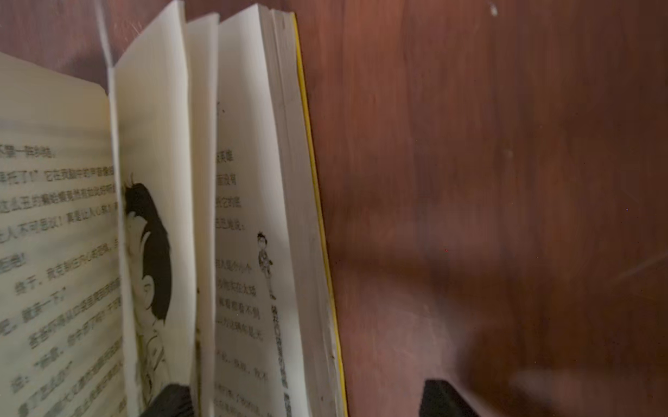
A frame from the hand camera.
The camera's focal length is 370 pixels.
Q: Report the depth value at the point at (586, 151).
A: 7.9cm.
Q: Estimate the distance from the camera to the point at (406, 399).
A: Depth: 11.8cm.
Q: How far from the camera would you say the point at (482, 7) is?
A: That's 8.6cm.
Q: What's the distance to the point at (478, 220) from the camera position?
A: I'd estimate 9.5cm.
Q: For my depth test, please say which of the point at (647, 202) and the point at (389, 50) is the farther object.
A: The point at (389, 50), it's more distant.
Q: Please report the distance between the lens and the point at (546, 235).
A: Estimated at 8.7cm.
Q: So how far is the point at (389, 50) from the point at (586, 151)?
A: Best guess: 5.2cm.
